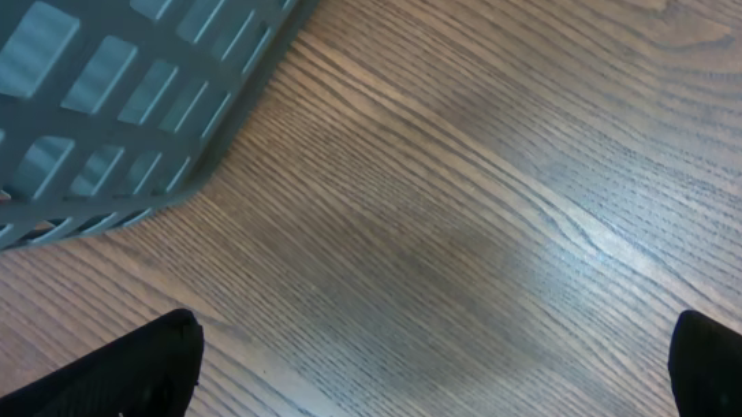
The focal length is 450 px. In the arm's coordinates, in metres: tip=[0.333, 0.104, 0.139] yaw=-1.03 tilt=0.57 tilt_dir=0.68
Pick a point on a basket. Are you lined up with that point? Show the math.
Basket: at (148, 19)
Where the gripper would land: (452, 270)
Offset right in the image ≈ -0.093 m
Offset up in the image ≈ 0.087 m
Image right, in the arm's axes = (cos(yaw), sin(yaw)) = (cos(-1.03), sin(-1.03)) = (0.515, -0.857)
Image up, in the arm's axes = (-sin(yaw), cos(yaw)) = (0.857, 0.515)
Move = offset right * image right + offset up * image up = -0.093 * (0.515, -0.857) + 0.087 * (0.857, 0.515) = (0.027, 0.125) m
Target = tip + move = (0.333, 0.104) + (0.027, 0.125) = (0.360, 0.229) m
Length of the move = sqrt(0.027^2 + 0.125^2) = 0.128 m
Lined up (within 0.02 m)? 0.128 >= 0.02, so no
